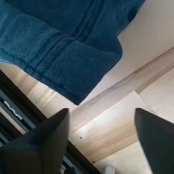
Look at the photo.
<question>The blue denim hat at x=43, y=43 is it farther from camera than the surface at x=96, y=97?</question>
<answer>no</answer>
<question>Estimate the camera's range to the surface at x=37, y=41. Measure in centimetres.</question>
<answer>Approximately 9.8 centimetres.</answer>
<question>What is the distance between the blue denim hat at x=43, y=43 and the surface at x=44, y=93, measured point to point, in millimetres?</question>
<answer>Around 95 millimetres.</answer>
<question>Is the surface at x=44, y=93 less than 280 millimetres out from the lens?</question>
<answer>yes</answer>
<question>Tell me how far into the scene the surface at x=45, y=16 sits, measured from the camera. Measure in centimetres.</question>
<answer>It's about 12.5 centimetres away.</answer>
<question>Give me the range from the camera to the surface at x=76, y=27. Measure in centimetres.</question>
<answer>The camera is 12.3 centimetres from the surface at x=76, y=27.</answer>
